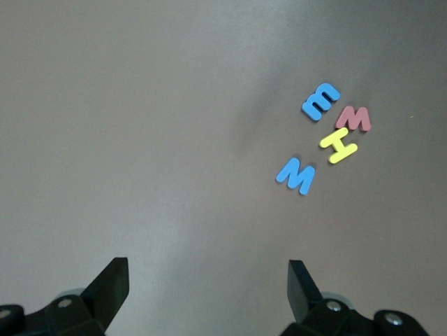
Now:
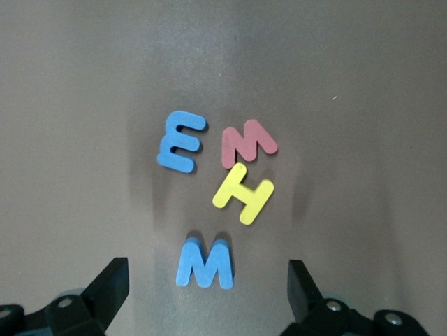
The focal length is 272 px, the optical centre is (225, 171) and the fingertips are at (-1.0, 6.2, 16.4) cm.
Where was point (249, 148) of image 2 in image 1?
[355, 122]
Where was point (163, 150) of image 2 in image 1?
[308, 101]
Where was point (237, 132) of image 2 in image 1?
[353, 110]
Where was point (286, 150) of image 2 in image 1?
[372, 133]
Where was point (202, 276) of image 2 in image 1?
[292, 180]
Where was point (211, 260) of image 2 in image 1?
[303, 173]
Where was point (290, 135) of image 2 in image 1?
[380, 125]
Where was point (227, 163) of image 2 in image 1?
[339, 125]
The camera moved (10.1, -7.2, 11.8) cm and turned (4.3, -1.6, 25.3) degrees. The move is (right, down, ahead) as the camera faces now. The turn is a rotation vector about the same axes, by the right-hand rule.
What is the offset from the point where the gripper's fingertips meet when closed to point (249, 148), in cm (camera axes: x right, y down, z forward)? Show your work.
Match in image 1: (355, 122)
Lens distortion: small
Without the rotation = (355, 122) rotated by (-4.3, 1.6, -25.3) degrees = (333, 90)
Parallax in x = 333 - 249 = 84 px
Pixels from centre = 333 - 225 = 108 px
Depth = (focal length * move right - pixels from centre * move ahead) / parallax = (272 * 10.1 - 108 * 11.8) / 84 = (2747.2 - 1274.4) / 84 = 1472.8 / 84 = 17.5 cm
Right of the camera = (x - centre x) * depth / focal length = (249 - 225) * 17.5 / 272 = 1.5 cm
Down from the camera = (y - centre y) * depth / focal length = (148 - 171) * 17.5 / 272 = -1.5 cm
From the fingertips = (right, down, depth) - fingertips = (1.5, -1.5, 17.5) - (-1.0, 6.2, 16.4) = (2.5, -7.7, 1.1) cm
Would the fingertips close on that exact spot? no
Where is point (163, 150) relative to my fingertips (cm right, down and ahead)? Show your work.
Match in image 1: (308, 101)
Lens distortion: small
Without the rotation = (308, 101) rotated by (-4.3, 1.6, -25.3) degrees = (281, 92)
Parallax in x = 281 - 163 = 118 px
Pixels from centre = 281 - 225 = 56 px
Depth = (focal length * move right - pixels from centre * move ahead) / parallax = (272 * 10.1 - 56 * 11.8) / 118 = (2747.2 - 660.8) / 118 = 2086.4 / 118 = 17.7 cm
Right of the camera = (x - centre x) * depth / focal length = (163 - 225) * 17.7 / 272 = -4.0 cm
Down from the camera = (y - centre y) * depth / focal length = (150 - 171) * 17.7 / 272 = -1.4 cm
From the fingertips = (right, down, depth) - fingertips = (-4.0, -1.4, 17.7) - (-1.0, 6.2, 16.4) = (-3.0, -7.6, 1.3) cm
Would the fingertips close on that exact spot? no
